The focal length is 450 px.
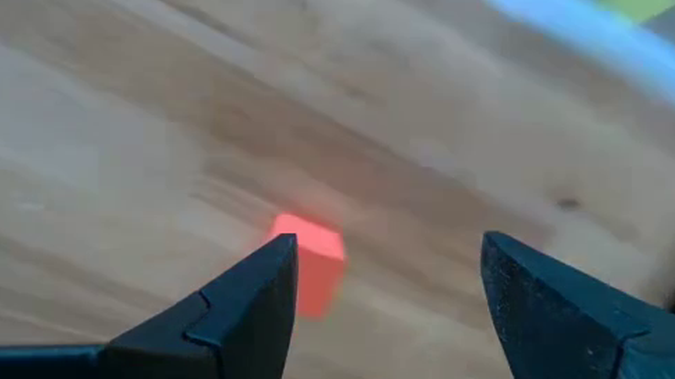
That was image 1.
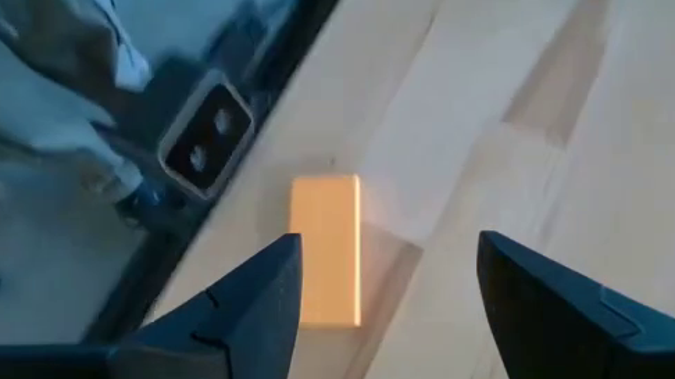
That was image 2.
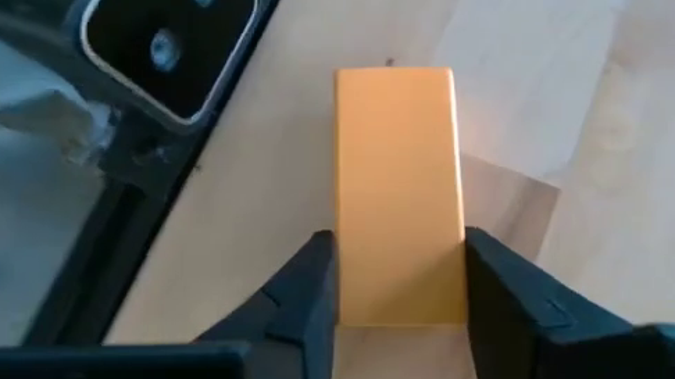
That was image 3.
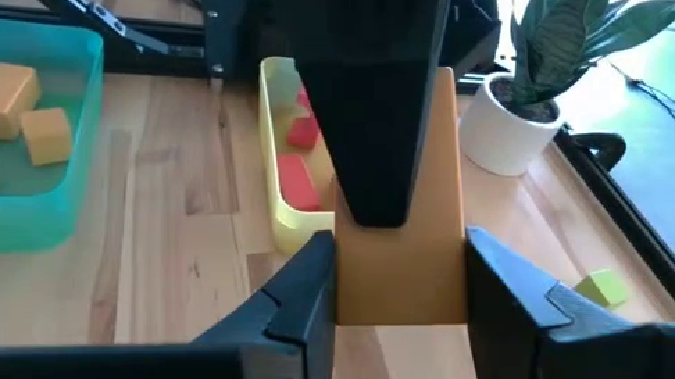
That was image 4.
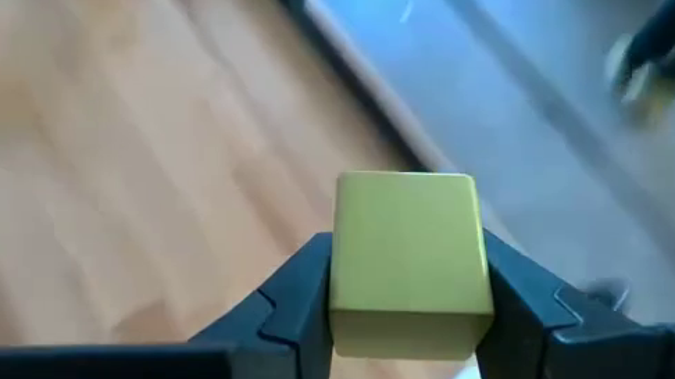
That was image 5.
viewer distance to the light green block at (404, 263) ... 3 in
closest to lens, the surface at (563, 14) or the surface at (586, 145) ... The surface at (586, 145)
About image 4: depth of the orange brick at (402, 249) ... 4 in
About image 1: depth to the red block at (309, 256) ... 7 in
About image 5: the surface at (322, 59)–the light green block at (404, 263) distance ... 17 in
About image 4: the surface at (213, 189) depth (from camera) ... 15 in
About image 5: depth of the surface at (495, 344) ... 3 in
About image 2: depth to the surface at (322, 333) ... 8 in
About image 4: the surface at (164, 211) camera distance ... 14 in
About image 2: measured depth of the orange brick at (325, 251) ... 7 in
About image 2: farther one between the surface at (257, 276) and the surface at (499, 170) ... The surface at (499, 170)
